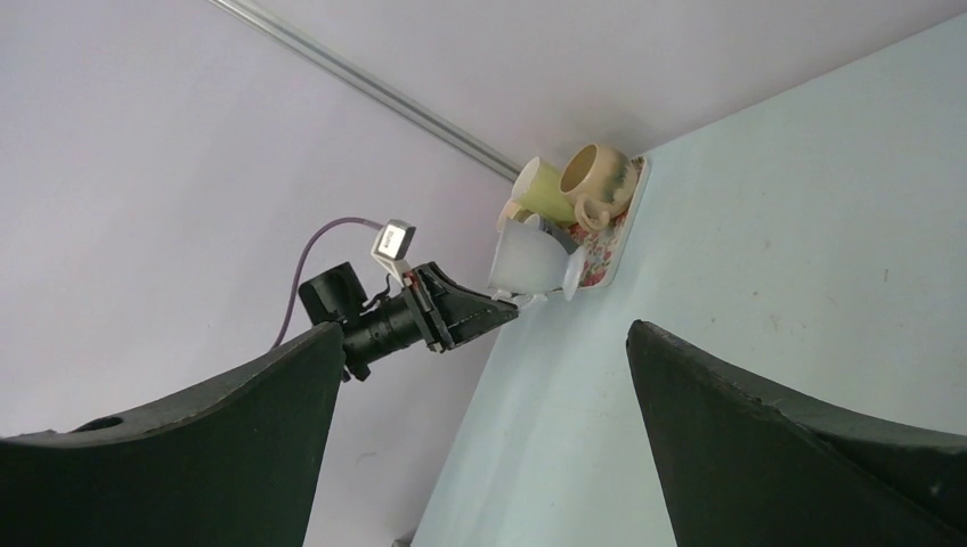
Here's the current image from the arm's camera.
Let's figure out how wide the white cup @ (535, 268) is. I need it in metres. 0.078
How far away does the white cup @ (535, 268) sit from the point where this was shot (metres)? 0.593
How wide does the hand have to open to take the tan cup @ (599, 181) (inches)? 3.9
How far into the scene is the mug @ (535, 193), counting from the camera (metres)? 0.774
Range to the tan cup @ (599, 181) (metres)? 0.668
